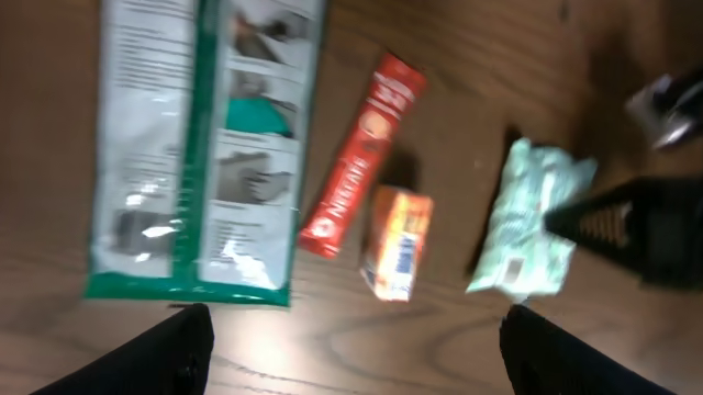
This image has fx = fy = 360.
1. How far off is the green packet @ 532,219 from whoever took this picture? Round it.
Depth: 0.30 meters.
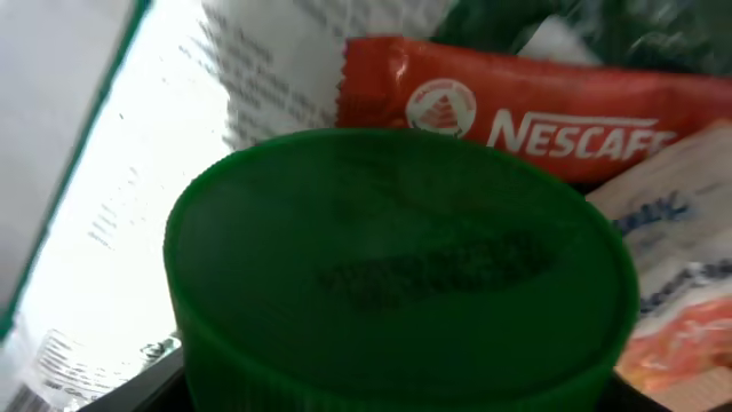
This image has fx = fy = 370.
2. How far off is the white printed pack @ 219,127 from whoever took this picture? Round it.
Depth: 0.09 meters.
